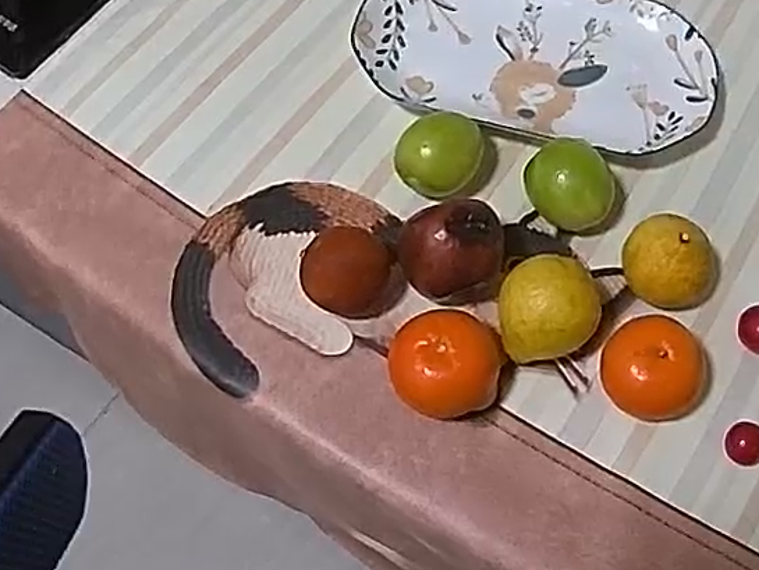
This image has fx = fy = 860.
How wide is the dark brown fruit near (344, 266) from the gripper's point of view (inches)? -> 2.3 inches
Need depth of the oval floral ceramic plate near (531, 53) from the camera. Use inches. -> 25.6 inches
